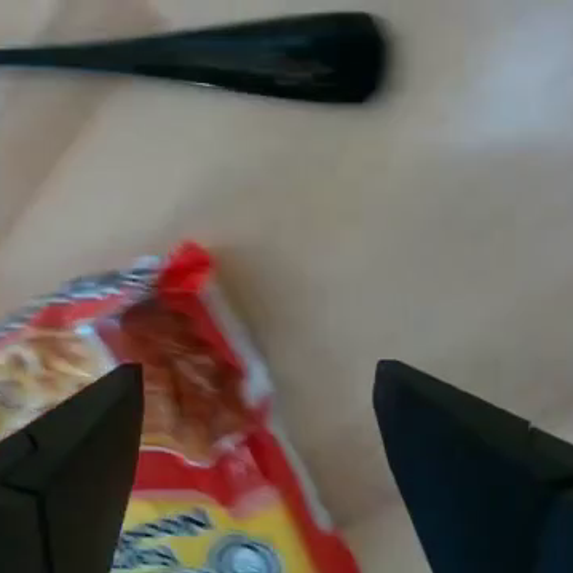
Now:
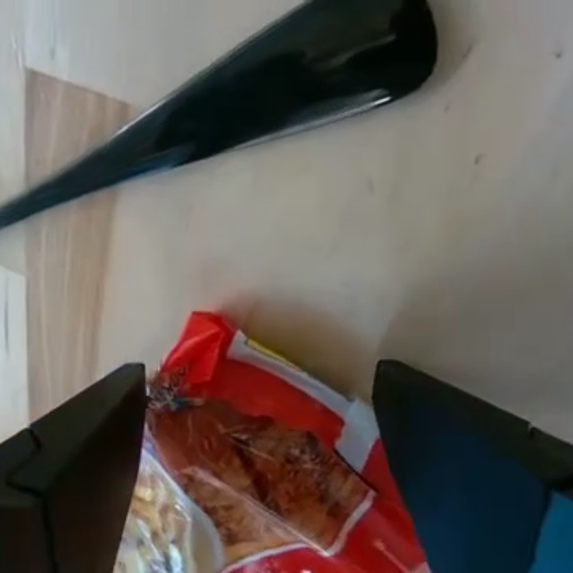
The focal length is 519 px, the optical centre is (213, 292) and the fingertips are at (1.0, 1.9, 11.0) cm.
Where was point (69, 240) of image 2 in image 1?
[47, 105]
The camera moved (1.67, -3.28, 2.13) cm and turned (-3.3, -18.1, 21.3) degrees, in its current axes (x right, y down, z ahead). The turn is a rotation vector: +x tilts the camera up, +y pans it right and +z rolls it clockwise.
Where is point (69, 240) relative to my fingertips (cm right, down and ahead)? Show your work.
Same point in image 1: (47, 105)
Lens distortion: small
Without the rotation = (47, 105) rotated by (3.3, 18.1, -21.3) degrees = (153, 126)
Parallax in y = 126 − 240 = -114 px
Pixels from centre = 126 − 292 = -166 px
Depth = (focal length × move down − pixels from centre × move ahead) ÷ parallax = (519 × (-3.28) − (-166) × 2.13) ÷ (-114) = (-1702.32 − (-353.58)) ÷ (-114) = -1348.74 ÷ (-114) = 11.8 cm
Right of the camera = (x − centre x) × depth ÷ focal length = (69 − 213) × 11.8 ÷ 519 = -3.3 cm
Down from the camera = (y − centre y) × depth ÷ focal length = (240 − 292) × 11.8 ÷ 519 = -1.2 cm
Offset = (right, down, depth) − fingertips = (-3.3, -1.2, 11.8) − (1.0, 1.9, 11.0) = (-4.3, -3.1, 0.8) cm
Between the fingers? no
